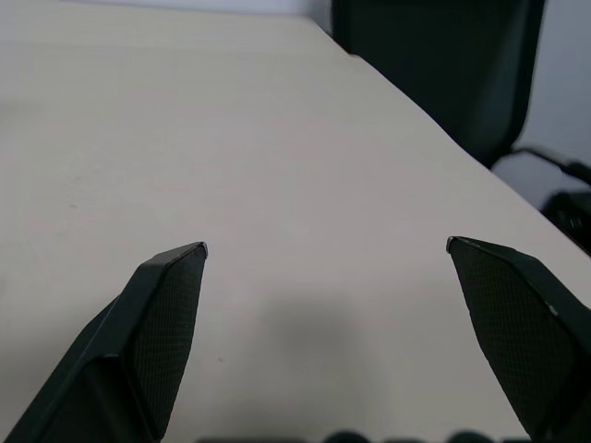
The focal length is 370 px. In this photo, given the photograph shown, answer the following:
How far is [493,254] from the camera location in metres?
0.08

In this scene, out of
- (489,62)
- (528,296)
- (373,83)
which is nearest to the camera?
(528,296)

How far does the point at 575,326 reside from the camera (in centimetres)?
6.1

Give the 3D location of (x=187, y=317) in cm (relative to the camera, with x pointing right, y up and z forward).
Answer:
(-2.5, -2.4, 9.0)

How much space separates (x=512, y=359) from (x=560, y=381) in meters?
0.01

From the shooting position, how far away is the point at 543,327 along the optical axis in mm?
66

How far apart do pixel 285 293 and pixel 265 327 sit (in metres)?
0.02

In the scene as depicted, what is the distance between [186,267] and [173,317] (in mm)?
13

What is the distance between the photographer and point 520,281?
2.82 inches

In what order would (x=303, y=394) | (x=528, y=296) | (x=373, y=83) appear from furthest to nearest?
(x=373, y=83) → (x=303, y=394) → (x=528, y=296)

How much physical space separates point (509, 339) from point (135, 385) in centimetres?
7.5

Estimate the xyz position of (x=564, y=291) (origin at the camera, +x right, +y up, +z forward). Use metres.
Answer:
(0.052, -0.013, 0.068)

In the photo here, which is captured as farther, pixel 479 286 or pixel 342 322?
pixel 342 322

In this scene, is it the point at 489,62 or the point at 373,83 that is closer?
the point at 373,83

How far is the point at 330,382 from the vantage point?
127 mm

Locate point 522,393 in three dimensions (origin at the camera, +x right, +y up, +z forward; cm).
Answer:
(4.7, -3.5, 7.3)

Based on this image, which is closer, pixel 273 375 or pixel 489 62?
pixel 273 375

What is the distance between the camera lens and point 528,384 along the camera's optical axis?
0.233ft

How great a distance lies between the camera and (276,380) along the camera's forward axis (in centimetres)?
12.5

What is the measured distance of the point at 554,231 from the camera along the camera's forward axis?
0.23 m

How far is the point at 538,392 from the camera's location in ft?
0.23

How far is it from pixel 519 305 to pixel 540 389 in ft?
0.05
